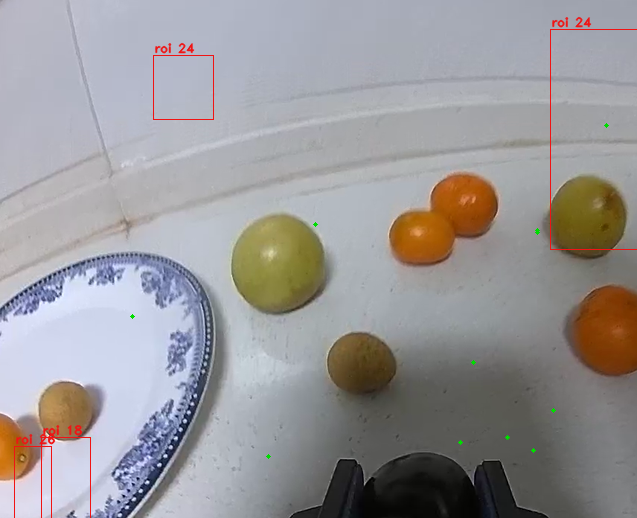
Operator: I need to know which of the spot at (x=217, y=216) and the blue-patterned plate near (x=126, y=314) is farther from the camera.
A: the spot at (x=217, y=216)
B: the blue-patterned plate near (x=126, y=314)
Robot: A
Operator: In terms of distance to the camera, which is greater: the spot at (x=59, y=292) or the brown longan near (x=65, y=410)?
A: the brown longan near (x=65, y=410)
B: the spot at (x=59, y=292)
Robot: B
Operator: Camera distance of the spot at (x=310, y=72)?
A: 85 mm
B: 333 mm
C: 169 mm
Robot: B
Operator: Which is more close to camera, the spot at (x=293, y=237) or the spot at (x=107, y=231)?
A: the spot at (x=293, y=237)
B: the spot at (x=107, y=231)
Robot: A
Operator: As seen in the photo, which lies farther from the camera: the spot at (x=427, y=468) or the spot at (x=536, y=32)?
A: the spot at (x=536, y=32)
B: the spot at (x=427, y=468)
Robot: A
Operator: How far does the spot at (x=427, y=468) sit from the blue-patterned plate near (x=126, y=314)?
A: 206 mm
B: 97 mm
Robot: A
